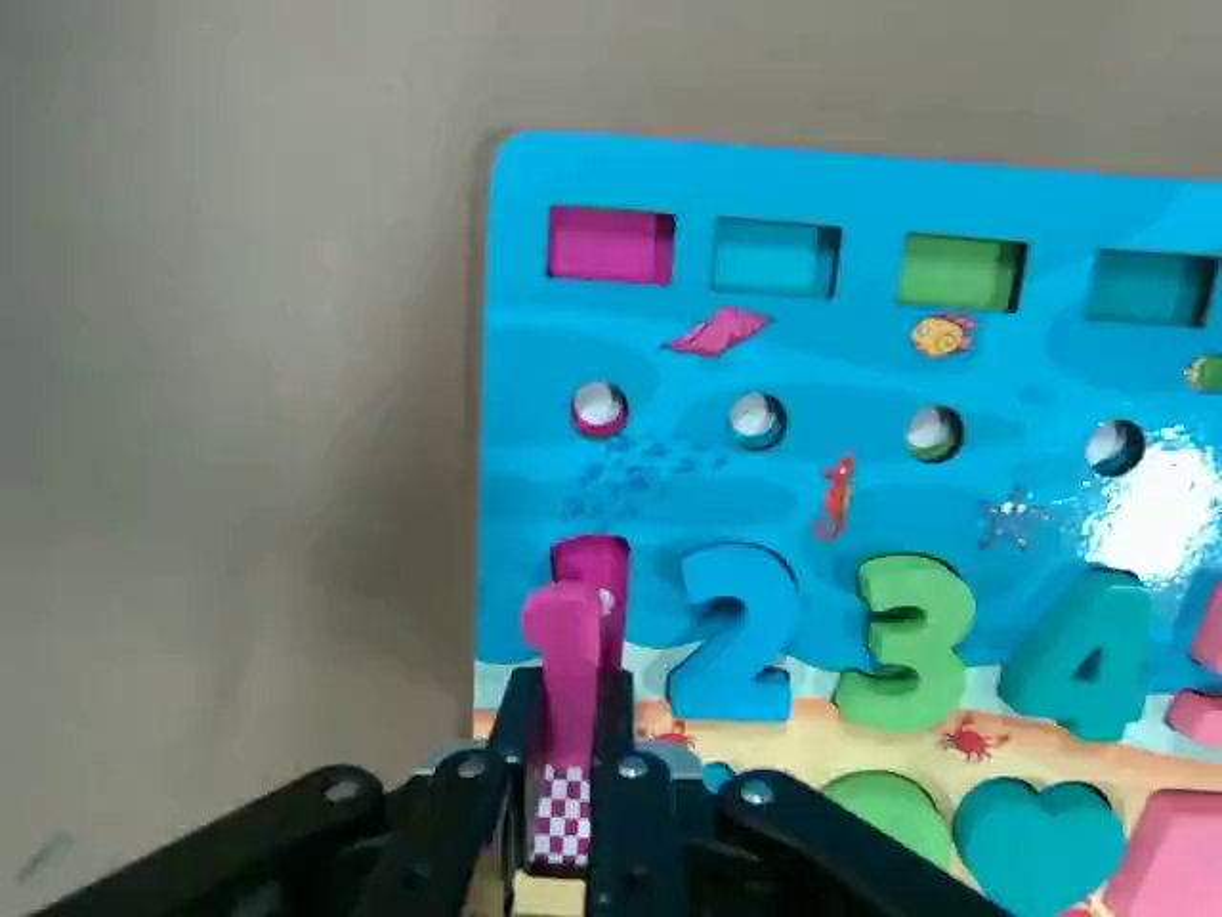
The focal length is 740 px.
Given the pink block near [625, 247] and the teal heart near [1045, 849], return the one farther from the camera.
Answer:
teal heart
